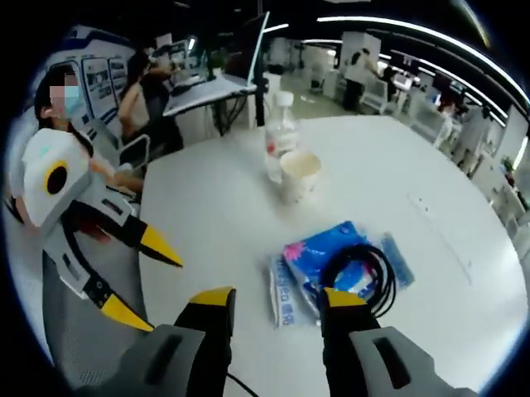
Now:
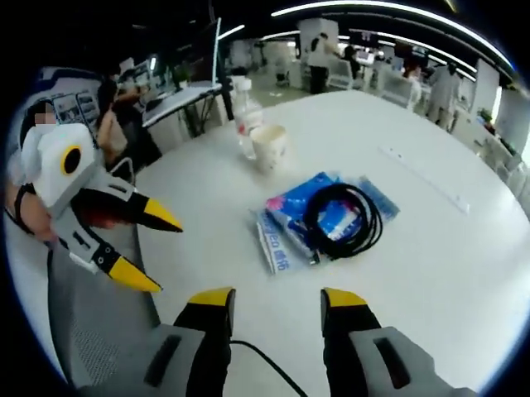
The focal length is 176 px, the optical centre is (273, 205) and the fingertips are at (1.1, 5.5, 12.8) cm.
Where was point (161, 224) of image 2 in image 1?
[161, 257]
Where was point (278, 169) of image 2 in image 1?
[303, 203]
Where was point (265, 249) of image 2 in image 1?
[273, 300]
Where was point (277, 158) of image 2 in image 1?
[304, 193]
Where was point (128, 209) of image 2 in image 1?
[124, 234]
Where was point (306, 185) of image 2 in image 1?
[330, 234]
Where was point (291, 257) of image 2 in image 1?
[297, 313]
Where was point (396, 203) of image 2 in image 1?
[412, 270]
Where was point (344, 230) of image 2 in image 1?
[358, 293]
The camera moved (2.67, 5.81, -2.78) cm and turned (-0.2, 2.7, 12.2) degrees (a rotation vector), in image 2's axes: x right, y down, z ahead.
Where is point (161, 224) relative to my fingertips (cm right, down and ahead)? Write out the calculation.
Match in image 1: (161, 257)
Lens distortion: too large to triangulate
Depth ~ 15.9 cm
Right of the camera ~ -11.8 cm
Down from the camera ~ 2.0 cm
Offset = (right, down, depth) - fingertips = (-11.8, 2.0, 15.9) - (1.1, 5.5, 12.8) = (-12.9, -3.5, 3.1) cm
Would the fingertips close on that exact spot? no
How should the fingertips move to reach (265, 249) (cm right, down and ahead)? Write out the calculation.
Match in image 1: (273, 300)
Lens distortion: too large to triangulate
Depth ~ 21.8 cm
Right of the camera = (x - centre x) * depth / focal length = (265 - 273) * 21.8 / 176 = -1.0 cm
Down from the camera = (y - centre y) * depth / focal length = (249 - 205) * 21.8 / 176 = 5.5 cm
Offset = (right, down, depth) - fingertips = (-1.0, 5.5, 21.8) - (1.1, 5.5, 12.8) = (-2.1, 0.0, 9.0) cm
Would the fingertips close on that exact spot? no
